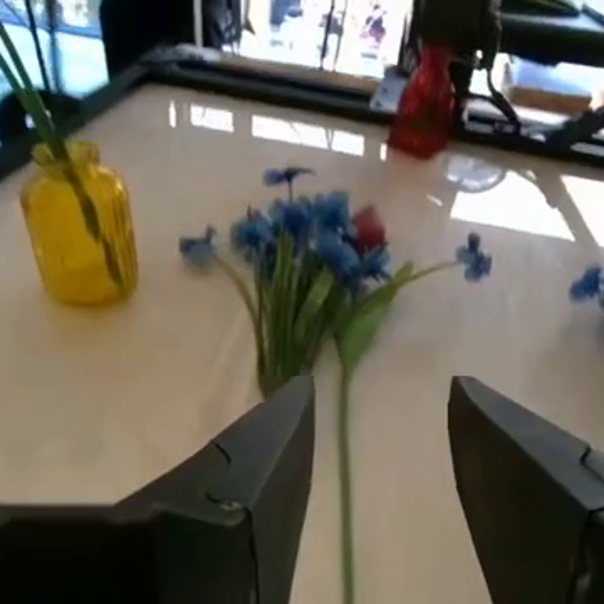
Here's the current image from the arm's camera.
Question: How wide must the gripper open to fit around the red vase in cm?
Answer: 5.6 centimetres.

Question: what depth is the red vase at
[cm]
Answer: 57.8 centimetres.

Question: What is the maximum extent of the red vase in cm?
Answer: 11.3 centimetres.

